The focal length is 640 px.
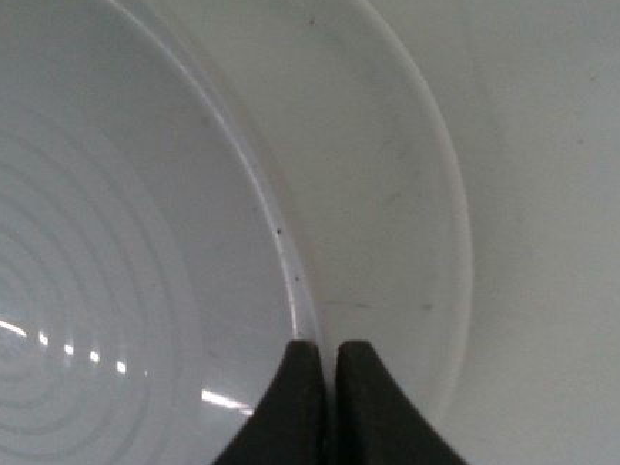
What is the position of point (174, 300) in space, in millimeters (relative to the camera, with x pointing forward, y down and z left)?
(140, 15, 30)

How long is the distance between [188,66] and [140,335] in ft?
0.295

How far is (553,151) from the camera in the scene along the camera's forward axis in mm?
173

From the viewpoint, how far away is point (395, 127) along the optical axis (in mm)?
184

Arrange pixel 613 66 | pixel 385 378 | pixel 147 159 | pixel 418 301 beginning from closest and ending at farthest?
pixel 385 378 → pixel 147 159 → pixel 613 66 → pixel 418 301

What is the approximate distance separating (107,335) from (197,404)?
26 mm

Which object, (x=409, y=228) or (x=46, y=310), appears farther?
(x=409, y=228)

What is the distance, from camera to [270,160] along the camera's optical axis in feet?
0.628

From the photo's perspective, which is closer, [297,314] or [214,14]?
[297,314]

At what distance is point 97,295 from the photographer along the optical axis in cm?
14.5

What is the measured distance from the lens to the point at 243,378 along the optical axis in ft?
0.465

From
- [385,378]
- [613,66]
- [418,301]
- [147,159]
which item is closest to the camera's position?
[385,378]

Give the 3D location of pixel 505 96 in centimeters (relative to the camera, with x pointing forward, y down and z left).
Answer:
(17.4, -3.6, -5.2)

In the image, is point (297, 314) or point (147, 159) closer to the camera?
point (147, 159)

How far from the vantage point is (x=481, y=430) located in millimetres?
185

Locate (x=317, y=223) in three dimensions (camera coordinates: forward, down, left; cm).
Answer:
(19.6, -0.3, -0.2)

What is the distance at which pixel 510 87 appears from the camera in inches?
6.84

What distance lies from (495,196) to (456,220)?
0.012 m

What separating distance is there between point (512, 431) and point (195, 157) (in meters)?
0.119

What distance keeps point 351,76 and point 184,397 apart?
100 mm

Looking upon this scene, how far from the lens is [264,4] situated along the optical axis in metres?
0.192

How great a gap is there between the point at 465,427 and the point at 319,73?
0.110 metres

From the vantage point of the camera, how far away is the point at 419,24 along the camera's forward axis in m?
0.178
